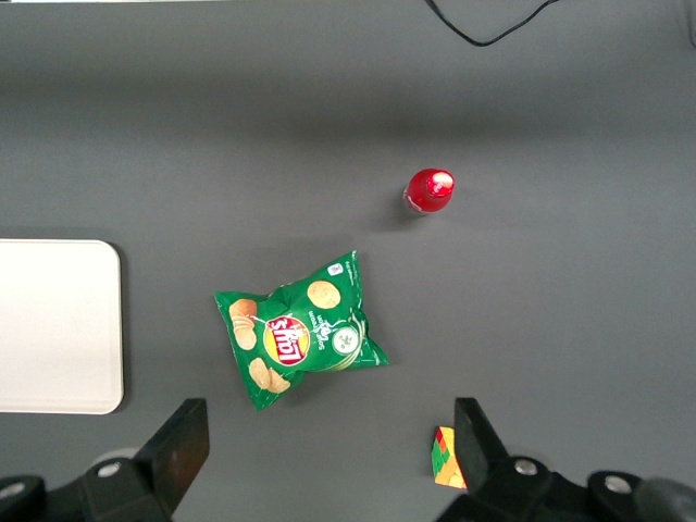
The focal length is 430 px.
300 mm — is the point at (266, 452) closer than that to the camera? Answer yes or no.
no

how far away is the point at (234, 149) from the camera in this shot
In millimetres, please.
Roughly 595 mm from the viewpoint.

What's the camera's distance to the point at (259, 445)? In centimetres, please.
62.0 cm or so.

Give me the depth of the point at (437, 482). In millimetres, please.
Around 595 mm.

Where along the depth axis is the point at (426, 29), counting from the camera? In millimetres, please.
Looks like 579 mm.

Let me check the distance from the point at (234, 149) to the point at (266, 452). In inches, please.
It's about 17.0 in.

